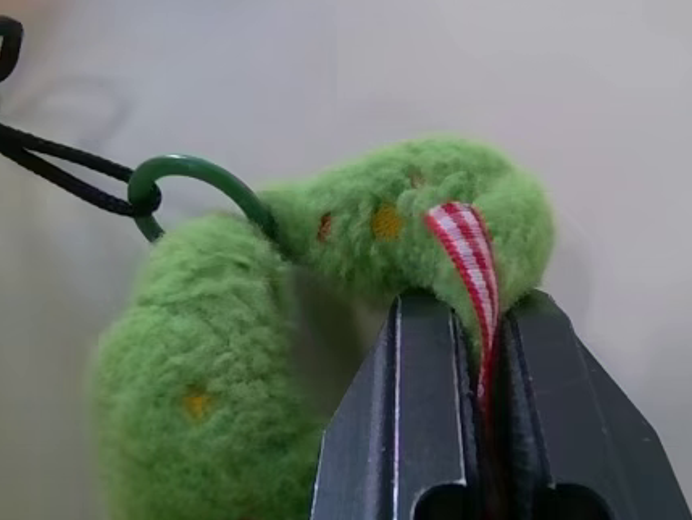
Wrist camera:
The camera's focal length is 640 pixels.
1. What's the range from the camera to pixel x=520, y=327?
roughly 8 cm
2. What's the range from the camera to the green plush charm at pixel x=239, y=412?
roughly 8 cm
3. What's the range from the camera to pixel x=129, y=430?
roughly 8 cm
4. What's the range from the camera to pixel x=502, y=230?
roughly 8 cm
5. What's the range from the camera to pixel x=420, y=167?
roughly 9 cm
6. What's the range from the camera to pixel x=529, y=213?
roughly 9 cm
